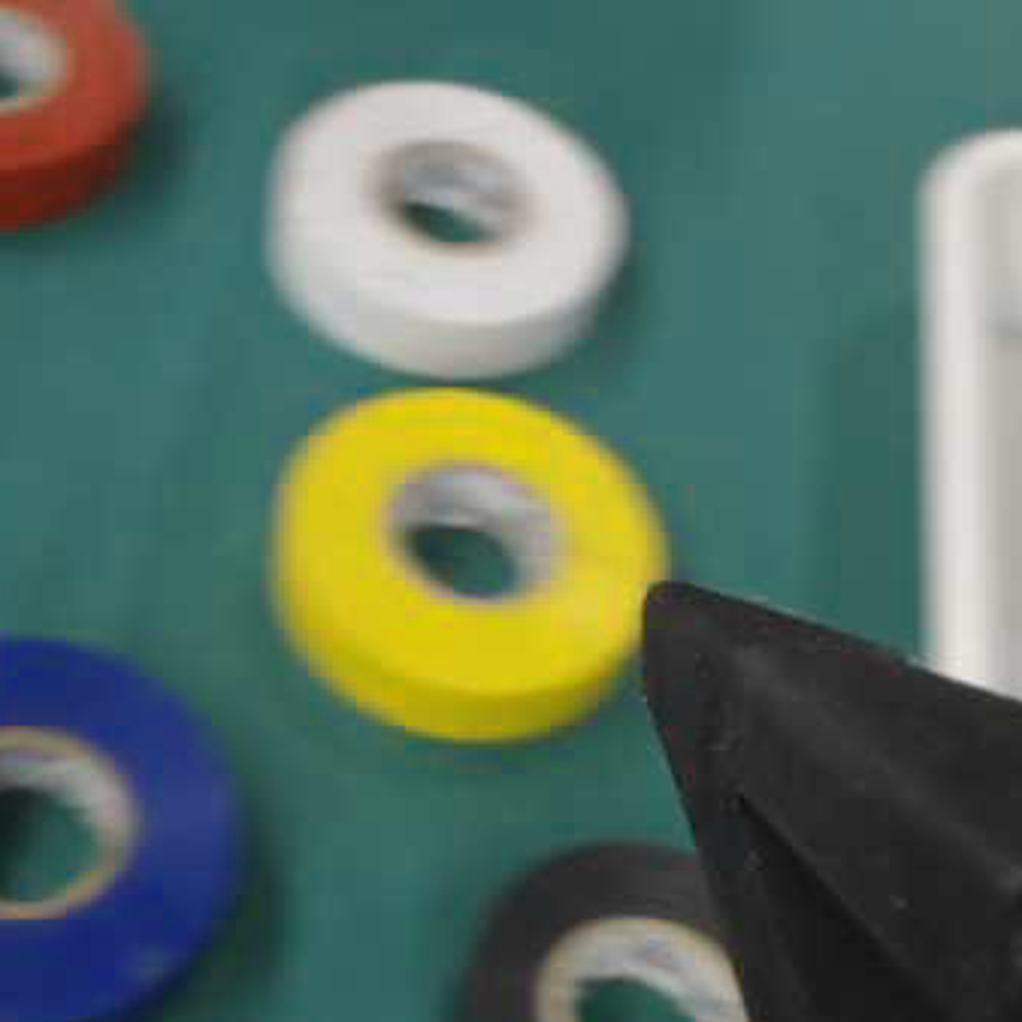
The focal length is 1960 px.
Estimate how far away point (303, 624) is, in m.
0.378
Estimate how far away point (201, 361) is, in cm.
42.2
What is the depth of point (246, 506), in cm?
40.1
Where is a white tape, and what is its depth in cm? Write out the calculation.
Position in the image: (427, 303)
Endpoints: (270, 229), (624, 229)
Span in pixels = 624 - 270 = 354 px
True span ~ 7.9 cm
Depth = focal length * true span / span in pixels = 1960 * 7.9 / 354 = 43.7 cm
